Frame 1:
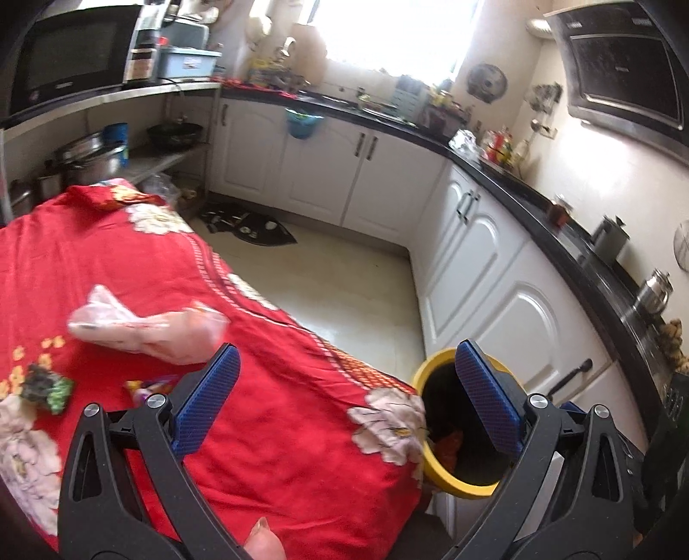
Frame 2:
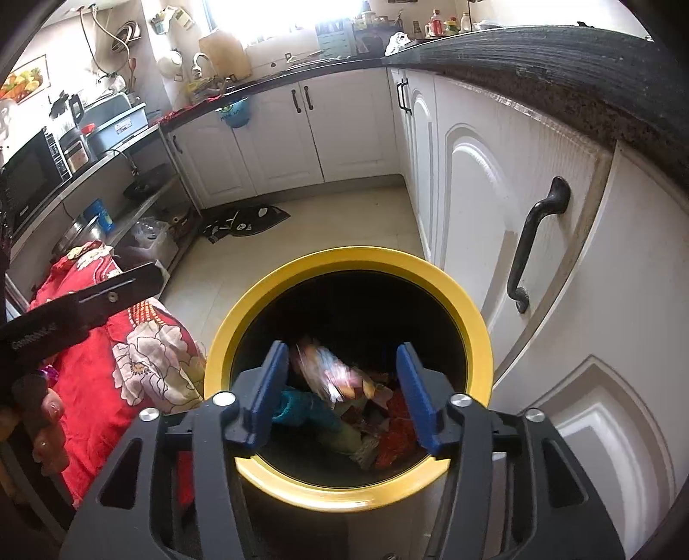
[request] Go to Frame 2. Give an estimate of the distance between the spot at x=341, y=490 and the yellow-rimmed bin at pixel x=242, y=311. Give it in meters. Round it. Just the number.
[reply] 0.21
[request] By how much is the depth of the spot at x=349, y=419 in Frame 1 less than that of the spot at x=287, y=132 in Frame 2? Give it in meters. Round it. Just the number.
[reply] 0.94
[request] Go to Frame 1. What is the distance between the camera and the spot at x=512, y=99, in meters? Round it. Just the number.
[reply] 1.32
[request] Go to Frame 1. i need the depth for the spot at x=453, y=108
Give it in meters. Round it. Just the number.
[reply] 1.41
